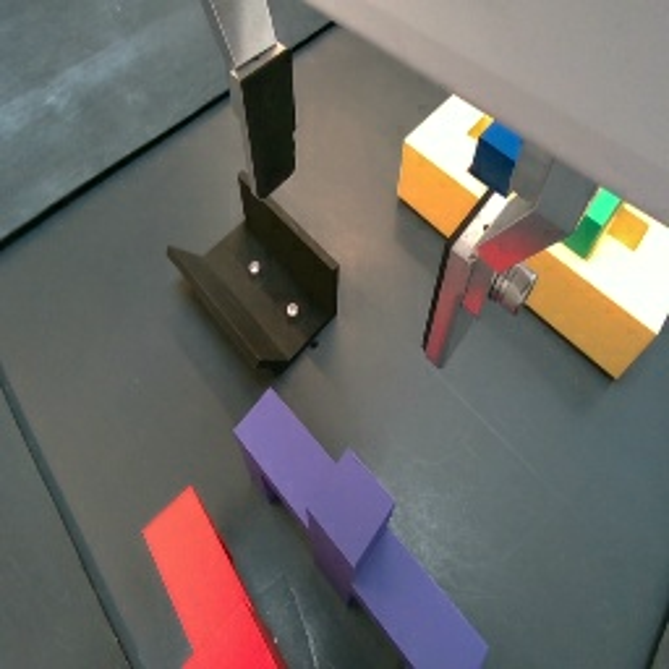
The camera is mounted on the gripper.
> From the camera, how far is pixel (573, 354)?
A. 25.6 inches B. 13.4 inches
B.
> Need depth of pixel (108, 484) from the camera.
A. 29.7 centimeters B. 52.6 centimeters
A.
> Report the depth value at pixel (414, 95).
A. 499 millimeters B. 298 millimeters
A.
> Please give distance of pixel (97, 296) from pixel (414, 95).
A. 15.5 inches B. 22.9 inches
A.
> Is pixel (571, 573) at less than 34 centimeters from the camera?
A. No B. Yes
B.
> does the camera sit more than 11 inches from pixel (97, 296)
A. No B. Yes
B.
